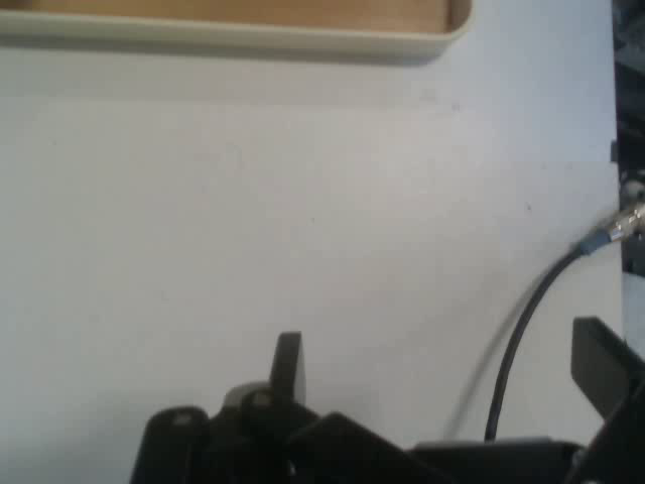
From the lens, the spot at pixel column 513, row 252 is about 13.5 in away.
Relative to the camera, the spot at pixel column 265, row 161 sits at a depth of 12.6 in.
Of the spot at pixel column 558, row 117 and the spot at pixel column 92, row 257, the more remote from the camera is the spot at pixel column 558, row 117.
